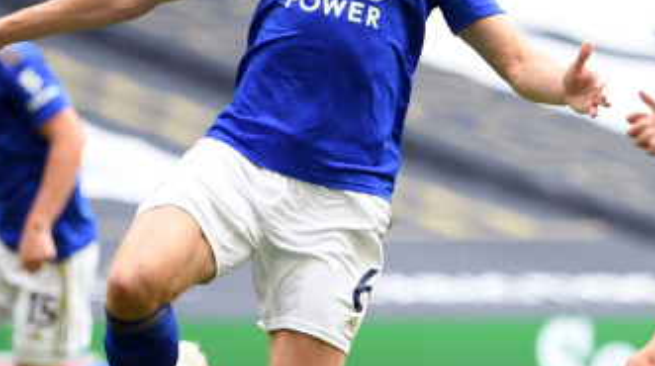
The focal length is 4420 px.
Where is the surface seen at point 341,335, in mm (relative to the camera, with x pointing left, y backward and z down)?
(-40, -12616, 435)

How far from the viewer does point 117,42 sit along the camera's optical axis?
176ft

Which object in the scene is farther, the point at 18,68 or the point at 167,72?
the point at 167,72

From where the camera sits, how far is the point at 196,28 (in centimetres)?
5428

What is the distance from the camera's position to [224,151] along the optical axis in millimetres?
12503

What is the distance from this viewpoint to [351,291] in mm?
12654

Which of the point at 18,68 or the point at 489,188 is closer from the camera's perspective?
the point at 18,68

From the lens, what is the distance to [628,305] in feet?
160

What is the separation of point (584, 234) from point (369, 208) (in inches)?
1519

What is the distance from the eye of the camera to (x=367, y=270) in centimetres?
1281

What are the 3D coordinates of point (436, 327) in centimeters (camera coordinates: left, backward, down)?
(-106, -4283, 140)

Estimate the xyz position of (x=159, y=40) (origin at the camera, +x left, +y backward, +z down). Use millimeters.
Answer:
(2034, -53545, -1724)

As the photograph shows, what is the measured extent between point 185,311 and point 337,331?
3271 centimetres

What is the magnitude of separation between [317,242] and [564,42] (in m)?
43.8

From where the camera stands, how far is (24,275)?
62.0ft

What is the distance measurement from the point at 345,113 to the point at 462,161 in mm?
39875

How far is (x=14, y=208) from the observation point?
1905 centimetres

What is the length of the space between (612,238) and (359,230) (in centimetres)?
3885

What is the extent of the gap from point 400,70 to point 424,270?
35987 millimetres

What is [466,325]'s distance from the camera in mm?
43105
